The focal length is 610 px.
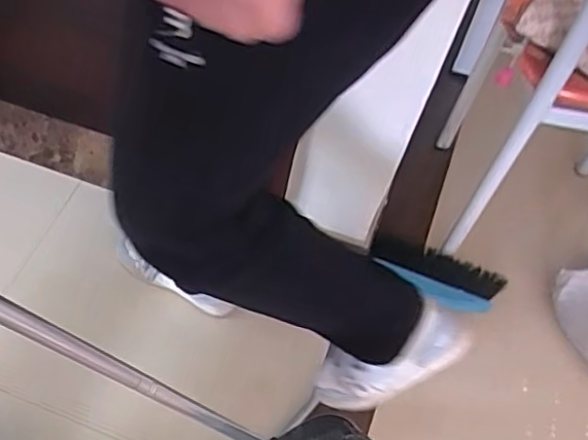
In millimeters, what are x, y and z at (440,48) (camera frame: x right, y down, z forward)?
(183, -215, 920)

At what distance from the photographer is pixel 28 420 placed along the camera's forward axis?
1012 mm

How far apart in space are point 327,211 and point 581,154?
74.1cm

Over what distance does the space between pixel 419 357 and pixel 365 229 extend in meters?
0.383

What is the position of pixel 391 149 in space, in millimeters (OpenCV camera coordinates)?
(154, -107, 1117)

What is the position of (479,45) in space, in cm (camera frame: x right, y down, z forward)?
(45.4, -42.3, 180.4)

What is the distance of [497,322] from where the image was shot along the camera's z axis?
4.338 ft

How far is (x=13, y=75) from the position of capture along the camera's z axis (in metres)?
1.734

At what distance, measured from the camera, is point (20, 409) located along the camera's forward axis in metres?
1.021

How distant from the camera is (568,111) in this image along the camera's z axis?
1149mm

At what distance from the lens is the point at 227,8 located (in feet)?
1.235

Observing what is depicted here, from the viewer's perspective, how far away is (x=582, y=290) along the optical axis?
1323mm

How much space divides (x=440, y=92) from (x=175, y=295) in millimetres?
940

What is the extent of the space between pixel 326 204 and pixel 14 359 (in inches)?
26.54

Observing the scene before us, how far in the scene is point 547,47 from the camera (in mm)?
1131

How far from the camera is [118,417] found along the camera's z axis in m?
1.038

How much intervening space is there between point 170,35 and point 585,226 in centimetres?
141.9
